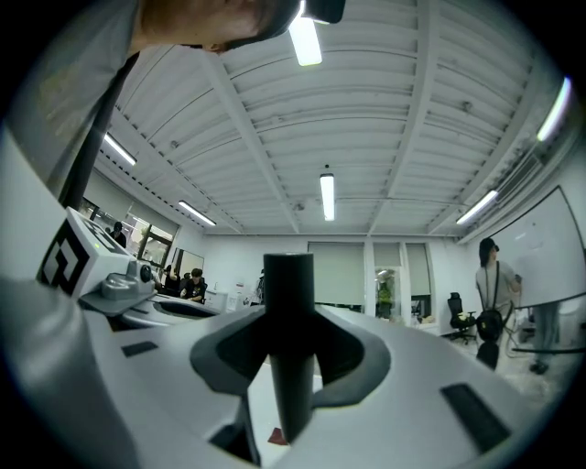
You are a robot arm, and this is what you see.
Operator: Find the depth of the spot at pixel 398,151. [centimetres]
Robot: 140.9 centimetres
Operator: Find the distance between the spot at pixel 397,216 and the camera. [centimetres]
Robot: 274.3 centimetres
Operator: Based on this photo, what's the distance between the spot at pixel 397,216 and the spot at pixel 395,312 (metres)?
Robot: 2.292 metres
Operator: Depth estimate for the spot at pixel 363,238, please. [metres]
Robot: 3.446 metres
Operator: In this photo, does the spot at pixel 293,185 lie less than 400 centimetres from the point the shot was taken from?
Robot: Yes
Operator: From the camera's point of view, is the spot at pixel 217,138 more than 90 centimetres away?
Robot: Yes
